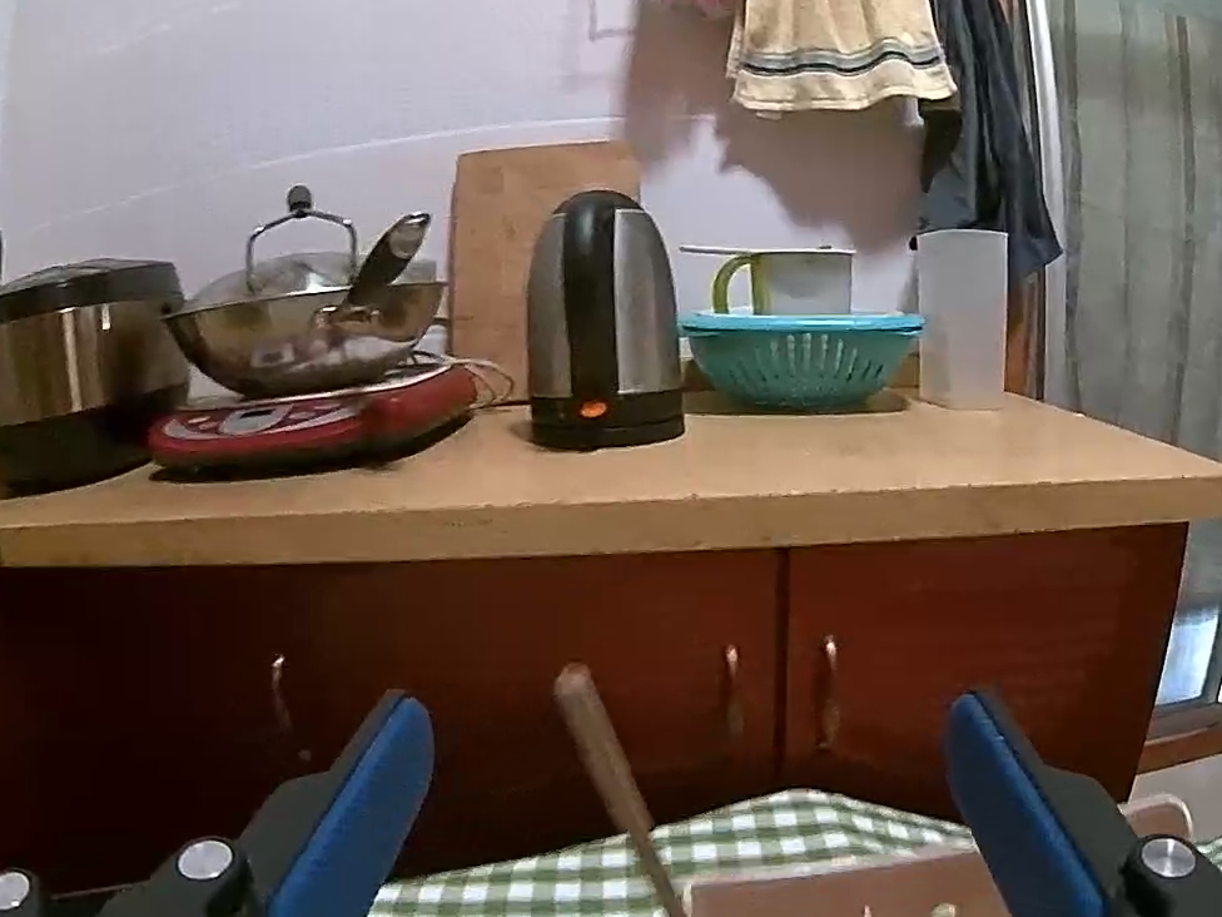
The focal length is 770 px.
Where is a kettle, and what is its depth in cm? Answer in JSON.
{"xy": [605, 320], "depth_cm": 64.5}
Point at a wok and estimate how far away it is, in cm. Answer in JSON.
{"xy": [304, 320], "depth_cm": 65.0}
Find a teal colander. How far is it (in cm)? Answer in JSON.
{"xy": [799, 357], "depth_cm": 79.9}
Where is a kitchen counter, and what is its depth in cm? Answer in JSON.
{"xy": [818, 470], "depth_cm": 58.4}
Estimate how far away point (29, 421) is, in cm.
58.1
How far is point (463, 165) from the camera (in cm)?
96.0
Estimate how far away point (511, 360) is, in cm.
98.6
